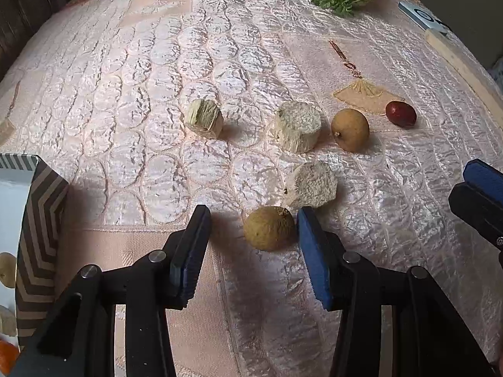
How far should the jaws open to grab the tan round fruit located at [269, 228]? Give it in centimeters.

2.6

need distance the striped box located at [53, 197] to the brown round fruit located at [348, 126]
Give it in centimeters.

19.3

